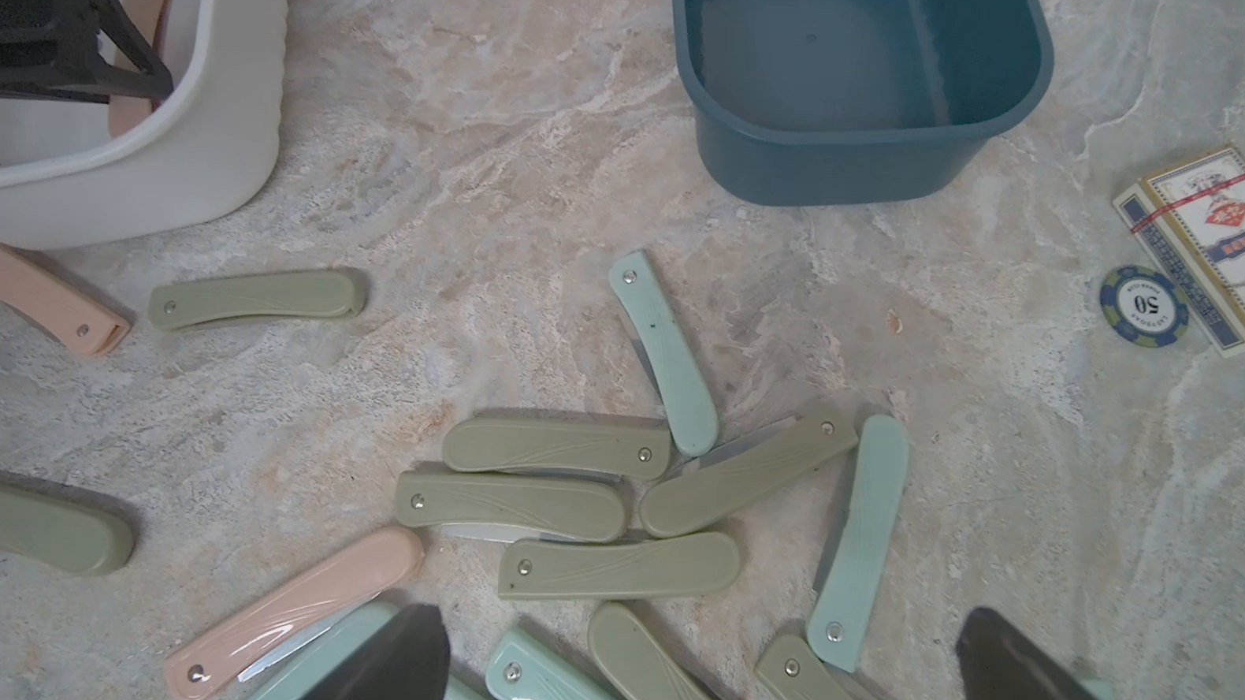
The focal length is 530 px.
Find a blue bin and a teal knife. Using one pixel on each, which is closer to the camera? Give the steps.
Blue bin: pixel (863, 36), depth ≈ 32.1 cm
Teal knife: pixel (663, 351), depth ≈ 25.4 cm
Comparison: 25.4 < 32.1
Answer: teal knife
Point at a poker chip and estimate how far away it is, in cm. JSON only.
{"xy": [1146, 312], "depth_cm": 26.1}
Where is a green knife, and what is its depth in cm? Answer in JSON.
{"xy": [668, 697], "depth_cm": 20.3}
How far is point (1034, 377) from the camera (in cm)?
25.3
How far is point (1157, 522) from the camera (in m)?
0.23
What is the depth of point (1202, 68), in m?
0.32
